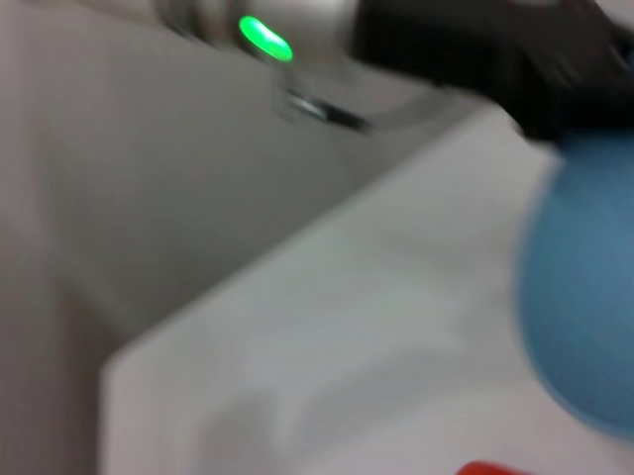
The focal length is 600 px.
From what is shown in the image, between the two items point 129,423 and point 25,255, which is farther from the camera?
point 25,255

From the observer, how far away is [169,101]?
117.8 centimetres

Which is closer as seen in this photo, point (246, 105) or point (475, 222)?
point (475, 222)

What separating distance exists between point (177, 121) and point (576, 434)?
1.003 metres

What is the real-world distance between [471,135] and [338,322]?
0.336 m

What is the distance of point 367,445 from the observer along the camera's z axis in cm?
47.2

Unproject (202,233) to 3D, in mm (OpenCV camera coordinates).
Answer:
(-279, -14, 1384)

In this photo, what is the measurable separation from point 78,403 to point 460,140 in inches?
46.53

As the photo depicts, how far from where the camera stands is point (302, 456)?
497 mm

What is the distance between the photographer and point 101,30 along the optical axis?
1057 mm

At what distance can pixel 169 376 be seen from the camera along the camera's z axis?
681 millimetres

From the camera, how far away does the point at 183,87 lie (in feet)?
3.848

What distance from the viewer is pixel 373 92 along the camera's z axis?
117.3 centimetres

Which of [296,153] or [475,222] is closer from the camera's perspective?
[475,222]

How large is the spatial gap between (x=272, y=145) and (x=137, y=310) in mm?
542

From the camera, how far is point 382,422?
1.579ft

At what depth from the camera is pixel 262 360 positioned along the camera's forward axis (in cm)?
61.9

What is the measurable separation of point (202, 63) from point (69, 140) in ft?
1.005

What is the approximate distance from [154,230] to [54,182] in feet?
0.740

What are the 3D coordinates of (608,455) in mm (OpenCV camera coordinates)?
(175, 134, 372)

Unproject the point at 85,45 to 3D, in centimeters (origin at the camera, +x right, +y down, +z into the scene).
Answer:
(-41.9, -34.2, 106.6)
